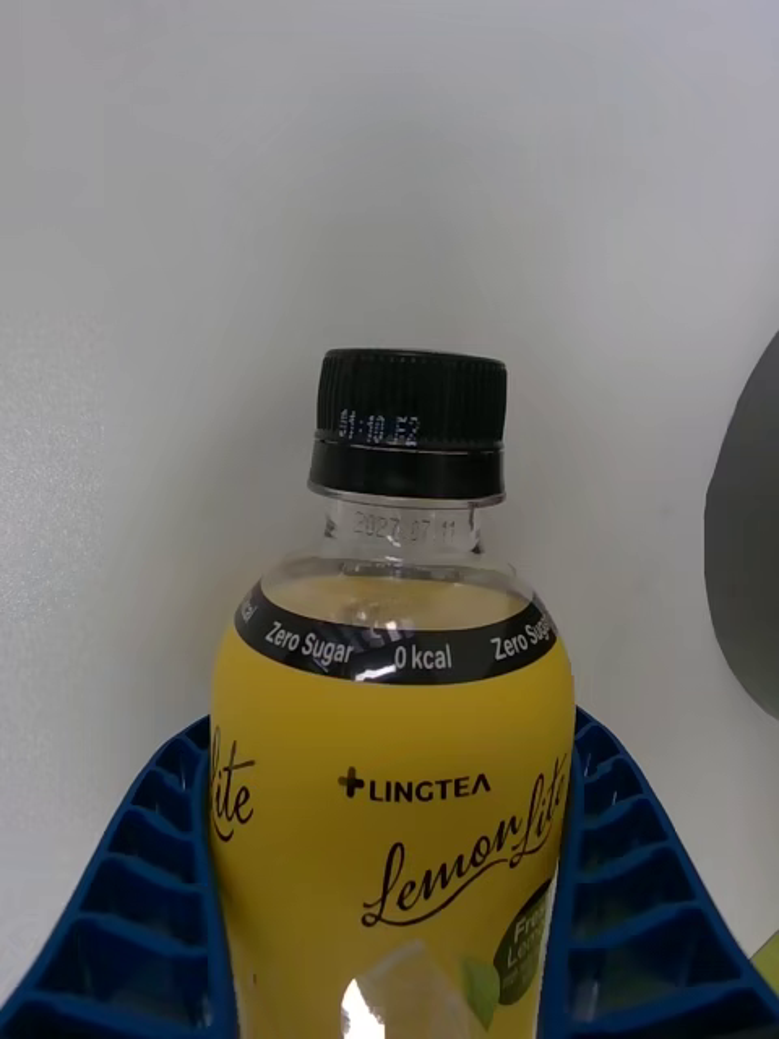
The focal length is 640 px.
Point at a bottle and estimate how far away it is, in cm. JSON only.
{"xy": [390, 749], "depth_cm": 9.6}
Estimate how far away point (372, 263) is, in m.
0.135
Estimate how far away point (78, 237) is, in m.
0.117
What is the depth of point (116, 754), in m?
0.136
